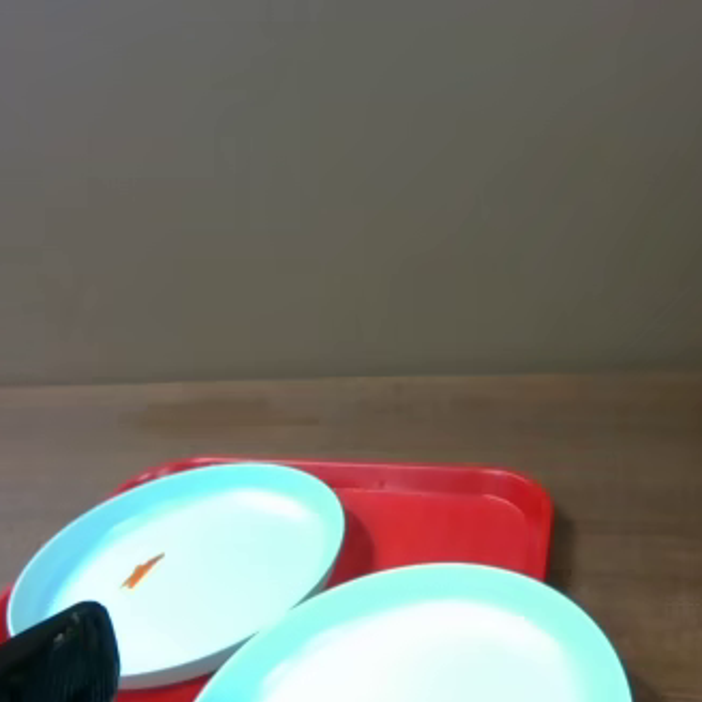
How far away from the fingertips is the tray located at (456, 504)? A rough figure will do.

About 36 centimeters straight-line.

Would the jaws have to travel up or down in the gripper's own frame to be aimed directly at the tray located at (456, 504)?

The gripper should go down.

